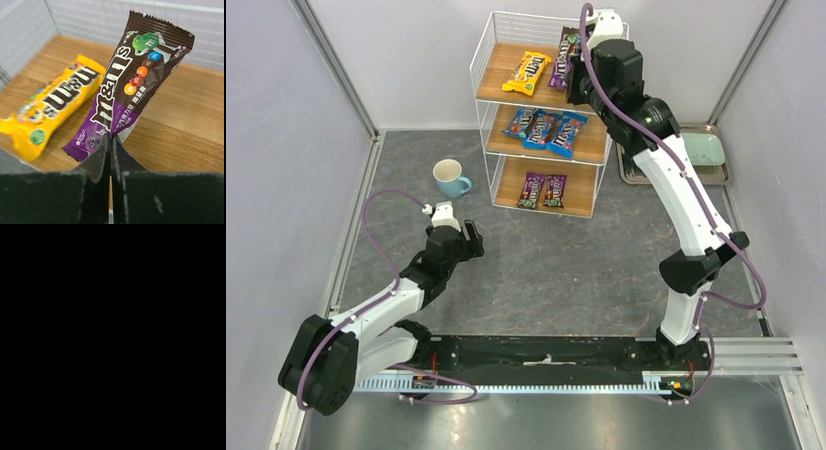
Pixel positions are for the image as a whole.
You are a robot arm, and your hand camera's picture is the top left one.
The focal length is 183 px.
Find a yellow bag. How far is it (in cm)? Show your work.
Position in the image: (54, 103)
Endpoints: (12, 143), (104, 67)
Size in the image = √((104 - 12)² + (143 - 67)²) = 119 px
Physical size ≈ 13.0 cm
Depth = focal length · physical size / size in the image = 183 · 13.0 / 119 = 20.0 cm
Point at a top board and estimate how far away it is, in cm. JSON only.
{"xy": [198, 117], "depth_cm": 19.0}
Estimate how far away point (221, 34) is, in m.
0.191
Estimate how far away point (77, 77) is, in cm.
20.9
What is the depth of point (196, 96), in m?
0.204
